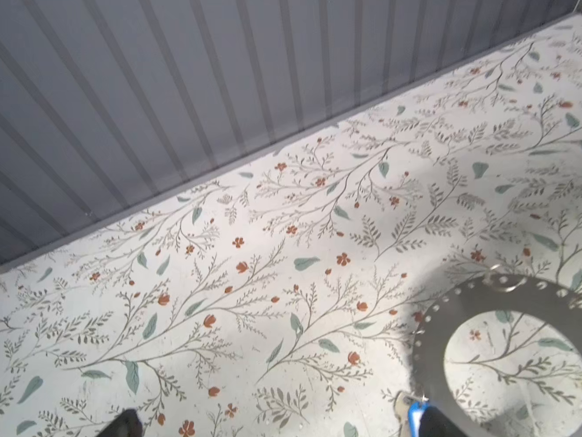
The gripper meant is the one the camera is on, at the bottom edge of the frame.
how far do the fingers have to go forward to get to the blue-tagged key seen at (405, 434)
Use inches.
Looks like 3.8in.
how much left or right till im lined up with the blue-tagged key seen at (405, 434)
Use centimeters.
My estimate is 10.9cm to the right.
